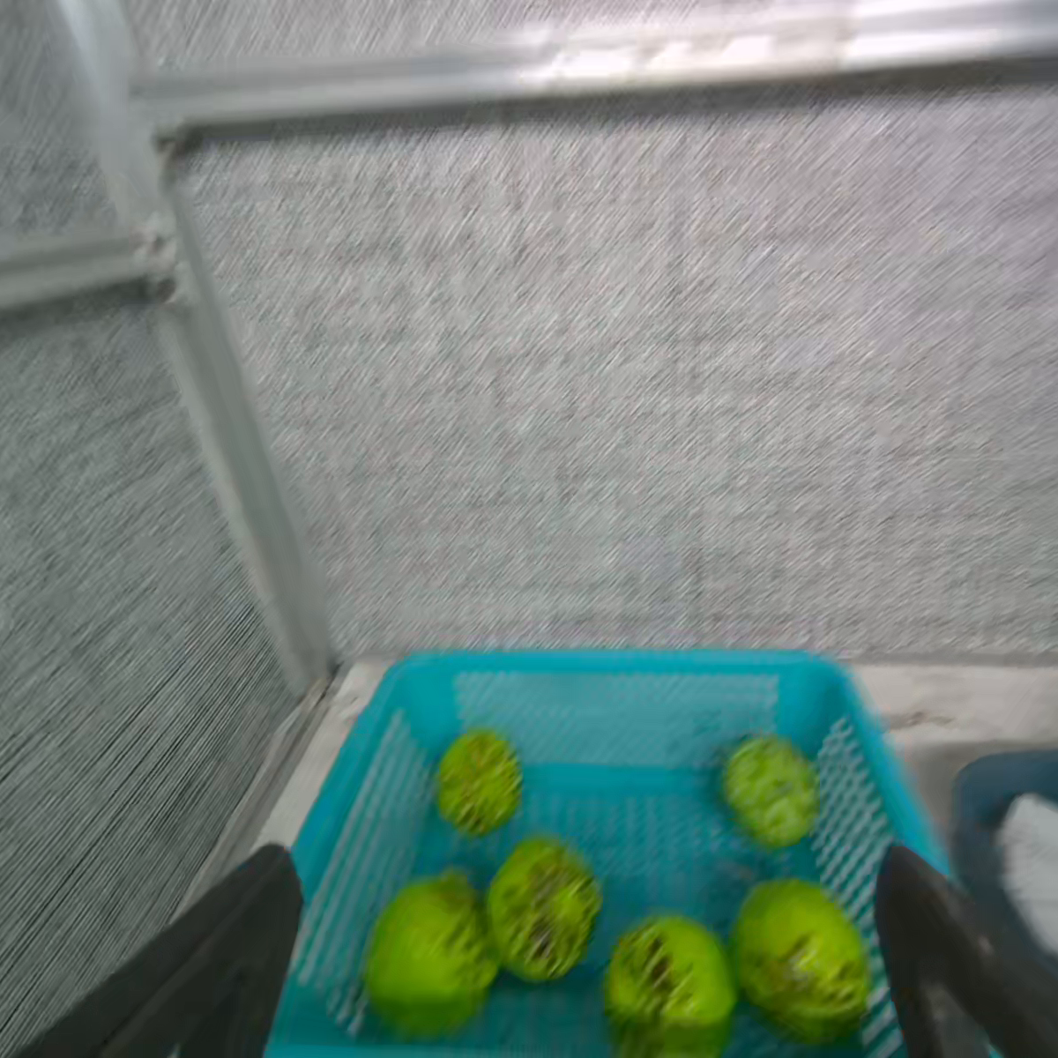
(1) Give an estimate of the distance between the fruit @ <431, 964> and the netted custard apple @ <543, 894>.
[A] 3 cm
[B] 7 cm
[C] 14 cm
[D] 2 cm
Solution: [B] 7 cm
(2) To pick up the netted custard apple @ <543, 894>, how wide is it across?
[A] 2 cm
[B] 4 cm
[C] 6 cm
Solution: [C] 6 cm
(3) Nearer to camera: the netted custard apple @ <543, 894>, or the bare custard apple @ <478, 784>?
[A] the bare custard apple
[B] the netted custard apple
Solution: [B] the netted custard apple
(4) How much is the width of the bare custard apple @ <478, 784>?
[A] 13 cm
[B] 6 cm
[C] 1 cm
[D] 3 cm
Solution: [B] 6 cm
